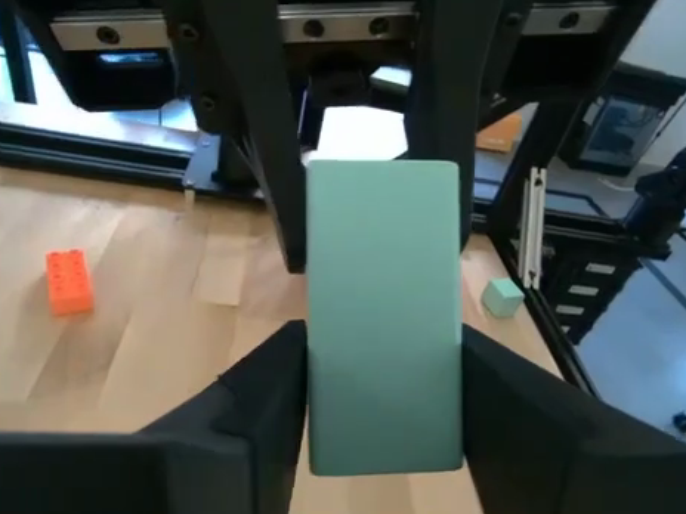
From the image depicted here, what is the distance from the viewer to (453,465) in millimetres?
91

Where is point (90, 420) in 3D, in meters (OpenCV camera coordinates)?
(-0.183, 0.118, 0.340)

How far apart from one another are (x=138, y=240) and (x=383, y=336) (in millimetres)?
474

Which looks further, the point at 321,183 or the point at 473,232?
the point at 473,232

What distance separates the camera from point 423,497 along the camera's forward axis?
35.1 centimetres

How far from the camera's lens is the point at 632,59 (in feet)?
9.729

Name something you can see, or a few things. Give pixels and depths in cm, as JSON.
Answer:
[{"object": "block", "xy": [385, 307], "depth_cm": 9.3}]

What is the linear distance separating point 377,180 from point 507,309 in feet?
1.574

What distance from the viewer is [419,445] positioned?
90 mm

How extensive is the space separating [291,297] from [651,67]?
3.434 m

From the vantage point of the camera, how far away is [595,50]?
17.6 centimetres

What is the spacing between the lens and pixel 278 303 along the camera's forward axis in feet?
1.569

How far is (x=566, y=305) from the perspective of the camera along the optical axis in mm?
755

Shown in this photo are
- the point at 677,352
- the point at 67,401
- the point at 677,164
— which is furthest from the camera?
the point at 677,352

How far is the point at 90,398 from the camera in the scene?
35.4 centimetres

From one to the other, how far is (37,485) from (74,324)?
1.396ft

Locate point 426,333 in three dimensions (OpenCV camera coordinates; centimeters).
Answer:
(1.6, 1.5, 9.3)

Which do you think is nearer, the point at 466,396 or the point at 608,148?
the point at 466,396
